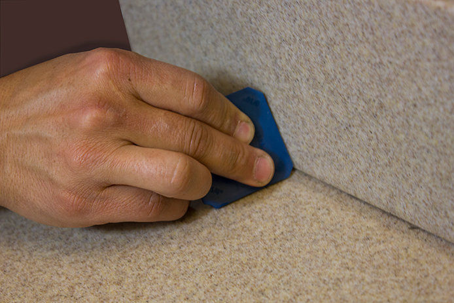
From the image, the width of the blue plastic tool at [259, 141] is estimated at 6 centimetres.
